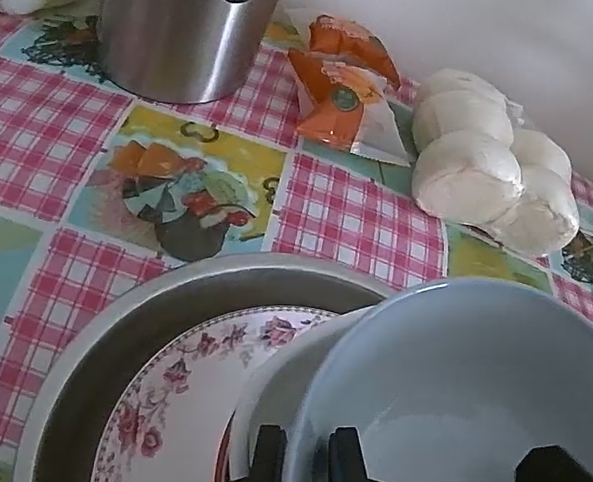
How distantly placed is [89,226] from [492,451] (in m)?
0.237

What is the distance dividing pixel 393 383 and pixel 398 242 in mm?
230

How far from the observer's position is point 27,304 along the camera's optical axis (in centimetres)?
23.9

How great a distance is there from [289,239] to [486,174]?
0.146 metres

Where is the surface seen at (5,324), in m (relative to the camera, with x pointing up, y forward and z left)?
(-0.038, 0.228, 0.149)

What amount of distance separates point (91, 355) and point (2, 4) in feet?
1.013

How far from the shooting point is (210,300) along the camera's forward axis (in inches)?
8.46

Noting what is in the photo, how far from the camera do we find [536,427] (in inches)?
5.17

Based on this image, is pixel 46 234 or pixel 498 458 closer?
pixel 498 458

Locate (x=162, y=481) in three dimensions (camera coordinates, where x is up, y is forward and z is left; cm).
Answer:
(-9.5, 18.3, 5.4)

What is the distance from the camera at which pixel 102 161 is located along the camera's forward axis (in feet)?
0.993

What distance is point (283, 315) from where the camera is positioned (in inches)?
8.98

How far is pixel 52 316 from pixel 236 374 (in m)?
0.104

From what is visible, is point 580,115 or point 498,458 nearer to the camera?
point 498,458

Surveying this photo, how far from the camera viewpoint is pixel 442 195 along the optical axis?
0.363 m

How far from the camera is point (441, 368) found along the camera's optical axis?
0.133 m

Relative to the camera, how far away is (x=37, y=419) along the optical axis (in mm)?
157

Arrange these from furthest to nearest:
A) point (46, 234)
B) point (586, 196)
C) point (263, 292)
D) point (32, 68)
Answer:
point (586, 196) > point (32, 68) > point (46, 234) > point (263, 292)

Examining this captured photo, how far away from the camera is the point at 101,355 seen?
0.182 metres

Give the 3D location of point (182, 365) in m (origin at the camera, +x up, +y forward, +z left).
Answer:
(-0.051, 0.202, 0.047)

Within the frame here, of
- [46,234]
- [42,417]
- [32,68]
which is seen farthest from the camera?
[32,68]

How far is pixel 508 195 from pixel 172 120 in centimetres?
24.7

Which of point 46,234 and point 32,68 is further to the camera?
point 32,68
